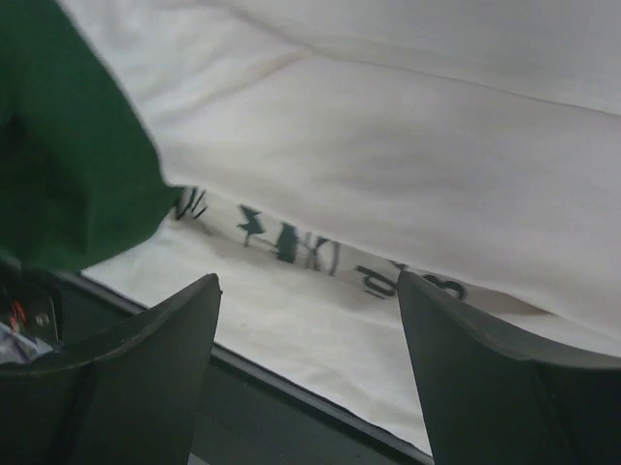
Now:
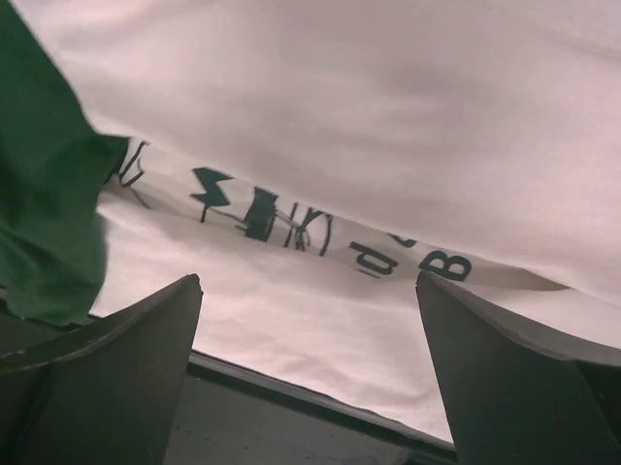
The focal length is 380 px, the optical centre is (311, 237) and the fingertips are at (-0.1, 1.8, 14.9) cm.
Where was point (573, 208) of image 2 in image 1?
[557, 240]
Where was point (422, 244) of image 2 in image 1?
[418, 269]
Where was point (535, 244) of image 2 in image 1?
[518, 270]
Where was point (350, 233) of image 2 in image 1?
[355, 258]
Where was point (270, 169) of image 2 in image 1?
[292, 204]
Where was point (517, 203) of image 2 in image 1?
[503, 235]
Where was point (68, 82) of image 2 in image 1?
[155, 149]
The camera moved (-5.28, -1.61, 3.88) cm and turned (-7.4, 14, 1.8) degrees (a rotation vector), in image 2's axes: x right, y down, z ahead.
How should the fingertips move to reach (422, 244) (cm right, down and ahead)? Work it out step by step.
Same point in image 1: (418, 269)
Lens distortion: small
With the camera's turn undone = (418, 269) rotated by (7.4, -14, -1.8) degrees = (322, 218)
Disparity in x = 322 - 422 = -100 px
Pixels from centre = 322 - 311 = 11 px
Depth = (focal length × move right - pixels from centre × move ahead) / disparity = (380 × (-5.28) - 11 × 3.88) / (-100) = (-2006.4 - 42.68) / (-100) = -2049.08 / (-100) = 20.5 cm
Right of the camera = (x - centre x) × depth / focal length = (422 - 311) × 20.5 / 380 = 6.0 cm
Down from the camera = (y - centre y) × depth / focal length = (244 - 237) × 20.5 / 380 = 0.4 cm
From the fingertips = (right, down, depth) - fingertips = (6.0, 0.4, 20.5) - (-0.1, 1.8, 14.9) = (6.1, -1.4, 5.6) cm
Between the fingers? no
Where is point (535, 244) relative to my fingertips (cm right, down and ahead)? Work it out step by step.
Same point in image 1: (518, 270)
Lens distortion: small
With the camera's turn undone = (518, 270) rotated by (7.4, -14, -1.8) degrees = (410, 215)
Disparity in x = 410 - 535 = -125 px
Pixels from centre = 410 - 311 = 99 px
Depth = (focal length × move right - pixels from centre × move ahead) / disparity = (380 × (-5.28) - 99 × 3.88) / (-125) = (-2006.4 - 384.12) / (-125) = -2390.52 / (-125) = 19.1 cm
Right of the camera = (x - centre x) × depth / focal length = (535 - 311) × 19.1 / 380 = 11.3 cm
Down from the camera = (y - centre y) × depth / focal length = (244 - 237) × 19.1 / 380 = 0.4 cm
From the fingertips = (right, down, depth) - fingertips = (11.3, 0.4, 19.1) - (-0.1, 1.8, 14.9) = (11.4, -1.4, 4.2) cm
Between the fingers? no
